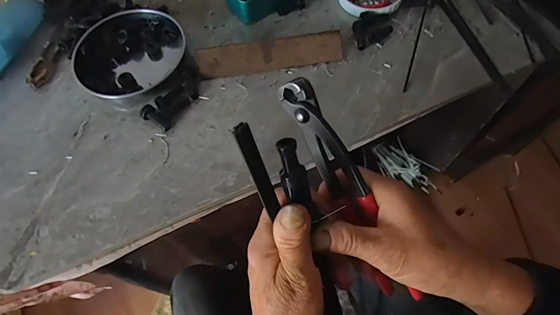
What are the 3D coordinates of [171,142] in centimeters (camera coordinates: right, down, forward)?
(-12.6, -1.7, 39.3)

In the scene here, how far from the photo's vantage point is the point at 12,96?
450 millimetres

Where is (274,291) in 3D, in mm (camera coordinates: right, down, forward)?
(-3, 89, 226)

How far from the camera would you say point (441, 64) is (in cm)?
42.7

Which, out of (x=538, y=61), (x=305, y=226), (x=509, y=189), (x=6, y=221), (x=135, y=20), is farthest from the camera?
(x=509, y=189)

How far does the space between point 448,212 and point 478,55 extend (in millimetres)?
844

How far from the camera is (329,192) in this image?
27.6 cm

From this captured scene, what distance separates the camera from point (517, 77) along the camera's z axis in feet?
1.354

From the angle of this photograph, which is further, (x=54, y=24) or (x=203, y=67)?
(x=54, y=24)

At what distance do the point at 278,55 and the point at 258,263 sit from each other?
10.91 inches

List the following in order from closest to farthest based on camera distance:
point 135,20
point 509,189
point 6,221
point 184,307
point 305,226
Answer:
point 305,226 → point 6,221 → point 135,20 → point 184,307 → point 509,189

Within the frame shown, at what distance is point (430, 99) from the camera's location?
398 millimetres

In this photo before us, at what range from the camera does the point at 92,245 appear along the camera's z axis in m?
0.344

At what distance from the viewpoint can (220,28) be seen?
48.0 centimetres

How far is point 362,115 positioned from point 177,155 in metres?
0.217

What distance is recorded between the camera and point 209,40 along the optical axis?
1.536ft

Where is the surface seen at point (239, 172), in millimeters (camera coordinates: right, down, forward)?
(-44, 16, 368)

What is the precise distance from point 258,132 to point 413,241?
21.2 centimetres

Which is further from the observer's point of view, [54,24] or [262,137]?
[54,24]

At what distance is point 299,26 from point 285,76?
3.60 inches

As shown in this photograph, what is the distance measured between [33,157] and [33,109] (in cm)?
7.7

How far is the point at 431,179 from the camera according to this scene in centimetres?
116.4

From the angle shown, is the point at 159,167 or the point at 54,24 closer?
the point at 159,167
